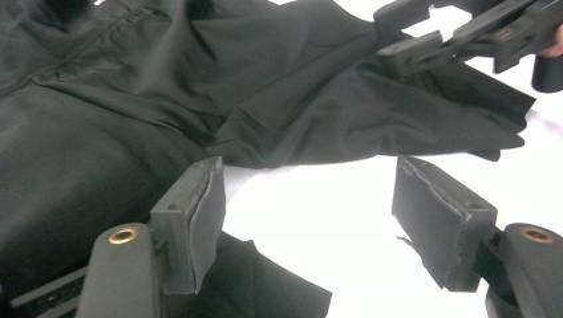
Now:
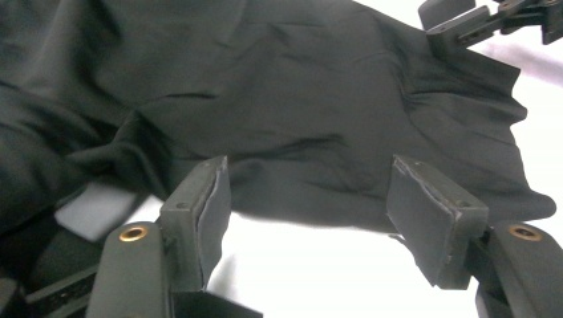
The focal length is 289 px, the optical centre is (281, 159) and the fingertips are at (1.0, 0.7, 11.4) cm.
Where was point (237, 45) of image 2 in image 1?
[301, 64]
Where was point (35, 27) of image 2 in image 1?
[145, 50]
